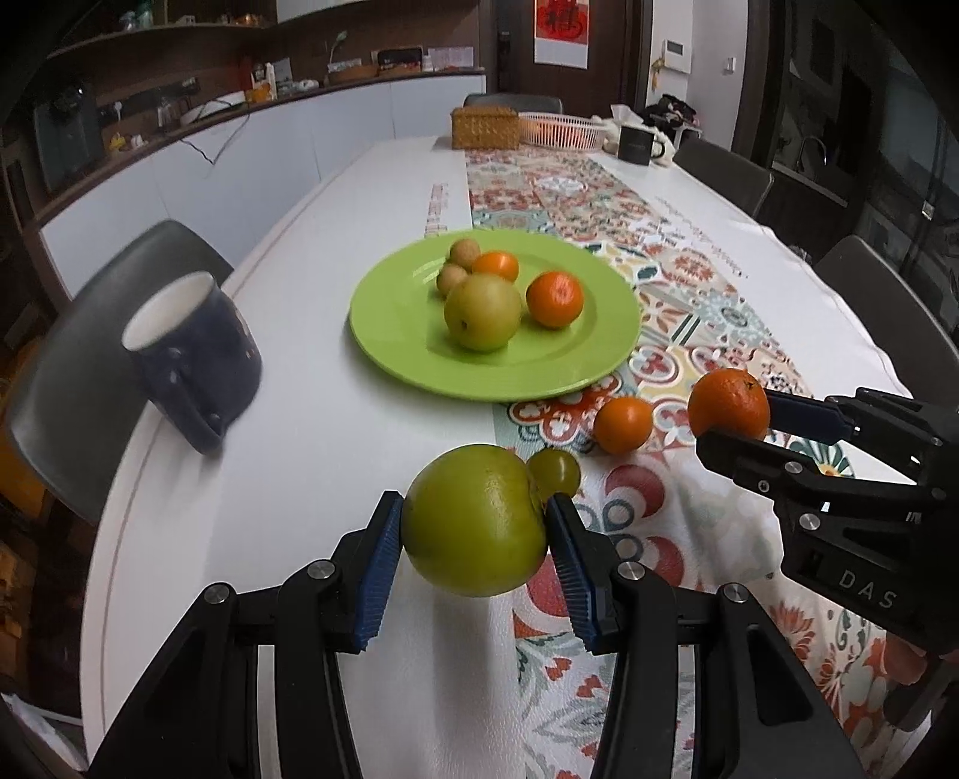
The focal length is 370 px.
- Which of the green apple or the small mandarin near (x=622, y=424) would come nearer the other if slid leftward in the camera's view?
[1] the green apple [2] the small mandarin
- [2] the small mandarin
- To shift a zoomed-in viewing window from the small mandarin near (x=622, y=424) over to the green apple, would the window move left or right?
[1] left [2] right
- [1] left
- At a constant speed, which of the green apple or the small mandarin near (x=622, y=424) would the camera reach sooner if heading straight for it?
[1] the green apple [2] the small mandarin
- [1] the green apple
